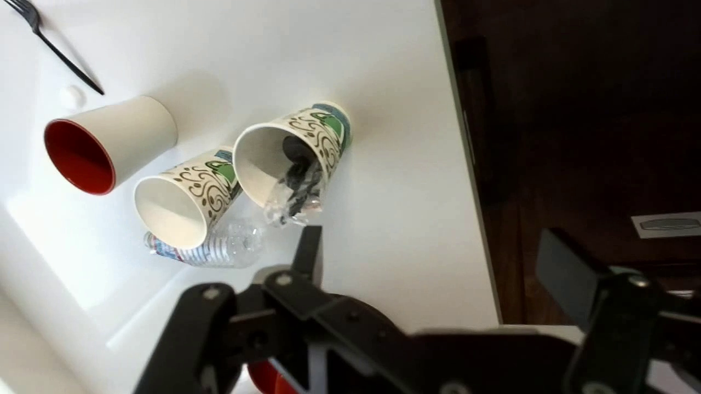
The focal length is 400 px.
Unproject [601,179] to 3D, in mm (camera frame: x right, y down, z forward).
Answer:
(504, -38, 815)

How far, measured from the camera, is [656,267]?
55.5 cm

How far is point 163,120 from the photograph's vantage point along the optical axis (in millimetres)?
478

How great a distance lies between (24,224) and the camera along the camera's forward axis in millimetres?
719

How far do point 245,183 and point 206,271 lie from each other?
310 millimetres

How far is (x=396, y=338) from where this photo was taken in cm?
8.6

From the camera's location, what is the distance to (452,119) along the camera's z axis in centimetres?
38.6

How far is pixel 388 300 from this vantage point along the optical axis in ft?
1.721

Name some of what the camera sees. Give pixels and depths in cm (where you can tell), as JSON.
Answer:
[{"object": "clear bottle", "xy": [230, 246]}, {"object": "fork", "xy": [59, 51], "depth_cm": 48.8}]

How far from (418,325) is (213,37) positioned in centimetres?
42.4

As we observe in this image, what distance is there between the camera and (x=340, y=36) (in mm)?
382

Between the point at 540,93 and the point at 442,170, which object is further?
the point at 540,93

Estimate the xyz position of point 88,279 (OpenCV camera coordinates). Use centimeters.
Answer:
(-48.4, 14.9, 73.8)

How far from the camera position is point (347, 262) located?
51.5cm

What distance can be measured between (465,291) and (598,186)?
0.488 metres

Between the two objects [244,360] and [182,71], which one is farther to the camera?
[182,71]

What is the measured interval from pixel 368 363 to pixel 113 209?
65.8cm

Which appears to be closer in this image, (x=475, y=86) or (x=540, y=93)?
(x=475, y=86)
